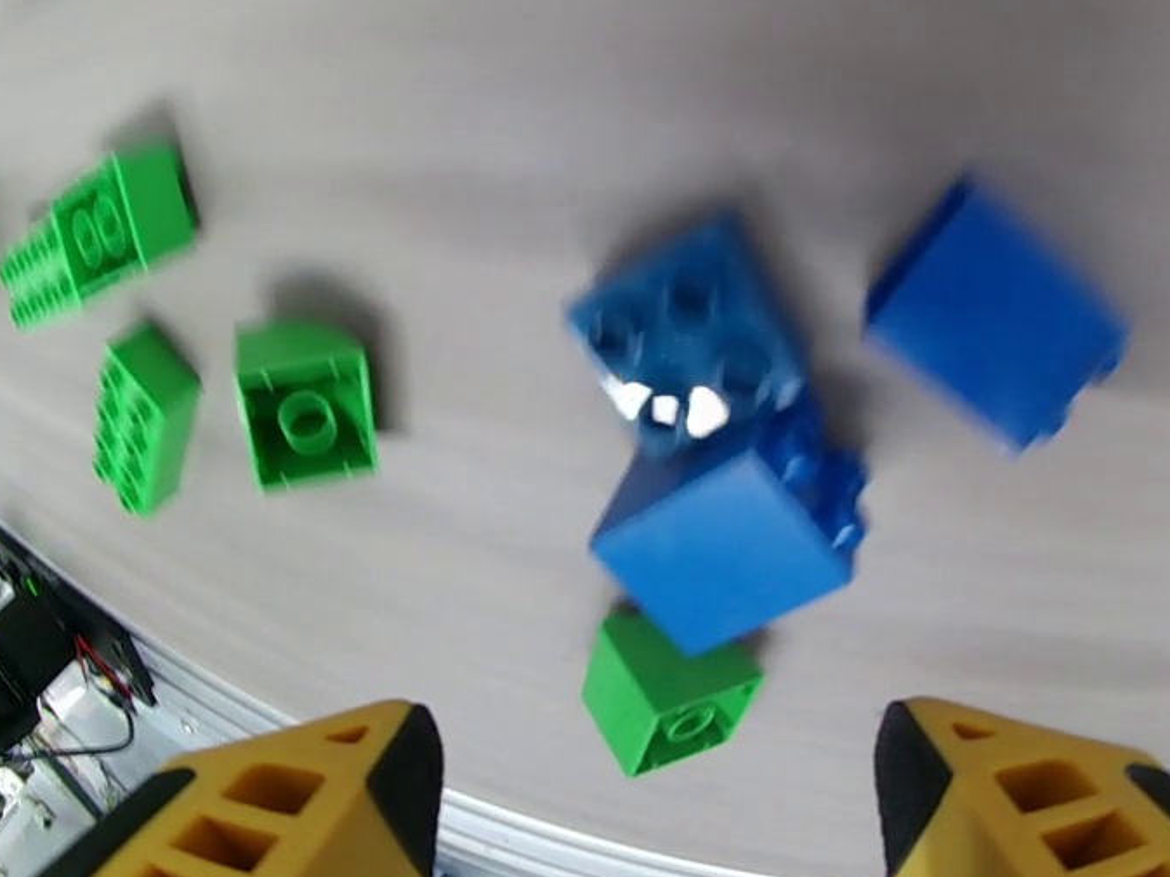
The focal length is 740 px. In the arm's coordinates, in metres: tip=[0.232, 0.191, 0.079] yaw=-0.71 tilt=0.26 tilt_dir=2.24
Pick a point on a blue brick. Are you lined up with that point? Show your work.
Blue brick: pixel (691, 342)
Spot straight below the gripper: (737, 577)
Gap right in the picture ~ -0.011 m
Gap up in the picture ~ 0.038 m
Picture right, in the arm's axes = (cos(yaw), sin(yaw)) = (cos(-0.71), sin(-0.71)) = (0.758, -0.652)
Picture up, in the arm's axes = (-sin(yaw), cos(yaw)) = (0.652, 0.758)
Move = gap right * picture right + gap up * picture up = -0.011 * (0.758, -0.652) + 0.038 * (0.652, 0.758) = (0.016, 0.036) m
New position = tip + move = (0.232, 0.191) + (0.016, 0.036) = (0.248, 0.227) m
Length of the move = sqrt(0.016**2 + 0.036**2) = 0.039 m
Lined up (within 0.02 m)? 0.039 >= 0.02, so no
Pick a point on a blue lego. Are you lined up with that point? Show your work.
Blue lego: pixel (976, 304)
Spot straight below the gripper: (737, 577)
Gap right in the picture ~ 0.034 m
Gap up in the picture ~ 0.048 m
Picture right, in the arm's axes = (cos(yaw), sin(yaw)) = (cos(-0.71), sin(-0.71)) = (0.758, -0.652)
Picture up, in the arm's axes = (-sin(yaw), cos(yaw)) = (0.652, 0.758)
Move = gap right * picture right + gap up * picture up = 0.034 * (0.758, -0.652) + 0.048 * (0.652, 0.758) = (0.057, 0.014) m
New position = tip + move = (0.232, 0.191) + (0.057, 0.014) = (0.289, 0.205) m
Length of the move = sqrt(0.057**2 + 0.014**2) = 0.059 m
Lined up (within 0.02 m)? 0.059 >= 0.02, so no
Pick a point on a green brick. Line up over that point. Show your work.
Green brick: pixel (663, 705)
Spot straight below the gripper: (737, 577)
Gap right in the picture ~ -0.015 m
Gap up in the picture ~ -0.044 m
Picture right, in the arm's axes = (cos(yaw), sin(yaw)) = (cos(-0.71), sin(-0.71)) = (0.758, -0.652)
Picture up, in the arm's axes = (-sin(yaw), cos(yaw)) = (0.652, 0.758)
Move = gap right * picture right + gap up * picture up = -0.015 * (0.758, -0.652) + (-0.044) * (0.652, 0.758) = (-0.040, -0.024) m
New position = tip + move = (0.232, 0.191) + (-0.040, -0.024) = (0.192, 0.167) m
Length of the move = sqrt((-0.040)**2 + (-0.024)**2) = 0.047 m
Lined up before moving (within 0.02 m)? 0.047 >= 0.02, so no
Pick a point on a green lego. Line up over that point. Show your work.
Green lego: pixel (151, 389)
Spot straight below the gripper: (737, 577)
Gap right in the picture ~ -0.171 m
Gap up in the picture ~ 0.010 m
Picture right, in the arm's axes = (cos(yaw), sin(yaw)) = (cos(-0.71), sin(-0.71)) = (0.758, -0.652)
Picture up, in the arm's axes = (-sin(yaw), cos(yaw)) = (0.652, 0.758)
Move = gap right * picture right + gap up * picture up = -0.171 * (0.758, -0.652) + 0.010 * (0.652, 0.758) = (-0.123, 0.119) m
New position = tip + move = (0.232, 0.191) + (-0.123, 0.119) = (0.109, 0.310) m
Length of the move = sqrt((-0.123)**2 + 0.119**2) = 0.171 m
Lined up before moving (within 0.02 m)? 0.171 >= 0.02, so no
